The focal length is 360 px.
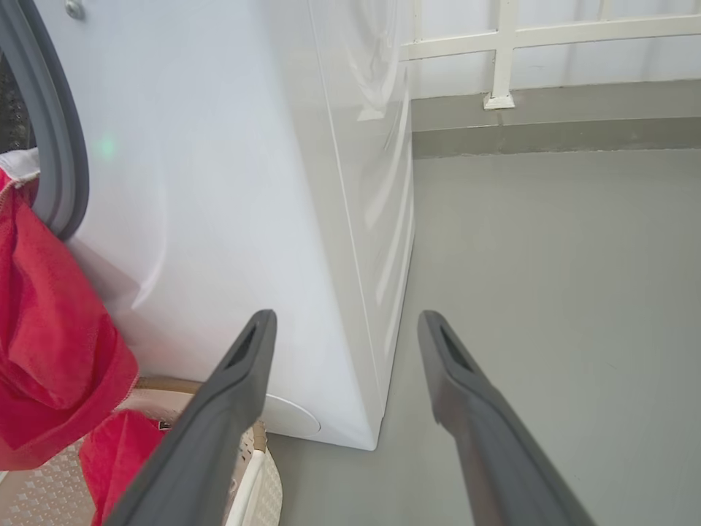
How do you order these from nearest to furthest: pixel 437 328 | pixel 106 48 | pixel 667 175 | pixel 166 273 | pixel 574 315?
pixel 437 328
pixel 106 48
pixel 166 273
pixel 574 315
pixel 667 175

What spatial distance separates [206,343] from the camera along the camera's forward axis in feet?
1.00

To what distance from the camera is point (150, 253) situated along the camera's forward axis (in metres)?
0.26

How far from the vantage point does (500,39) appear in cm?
81.6

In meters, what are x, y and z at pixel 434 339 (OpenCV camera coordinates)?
(0.021, 0.019, 0.089)

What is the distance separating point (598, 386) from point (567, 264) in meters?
0.22

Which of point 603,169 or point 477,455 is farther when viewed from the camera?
point 603,169

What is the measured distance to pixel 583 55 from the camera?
91.3 cm

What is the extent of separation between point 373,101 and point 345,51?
0.08 meters

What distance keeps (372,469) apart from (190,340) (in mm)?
250

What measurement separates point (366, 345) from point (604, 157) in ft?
2.53

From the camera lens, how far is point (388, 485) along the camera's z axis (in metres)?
0.39

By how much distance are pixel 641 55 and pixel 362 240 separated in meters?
1.06

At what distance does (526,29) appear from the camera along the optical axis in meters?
0.82

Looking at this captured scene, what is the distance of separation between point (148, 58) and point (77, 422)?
25.4 centimetres

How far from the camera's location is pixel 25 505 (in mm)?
332

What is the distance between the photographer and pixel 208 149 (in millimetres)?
171

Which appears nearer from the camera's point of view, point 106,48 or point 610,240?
point 106,48

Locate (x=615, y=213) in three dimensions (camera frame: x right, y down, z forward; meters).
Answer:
(0.477, -0.089, 0.655)

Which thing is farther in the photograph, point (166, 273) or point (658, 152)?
point (658, 152)

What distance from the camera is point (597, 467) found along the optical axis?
371 mm

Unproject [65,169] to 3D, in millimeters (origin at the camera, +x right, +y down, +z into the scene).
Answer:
(-183, -60, 218)

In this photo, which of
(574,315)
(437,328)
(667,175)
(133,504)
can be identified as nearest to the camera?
(133,504)
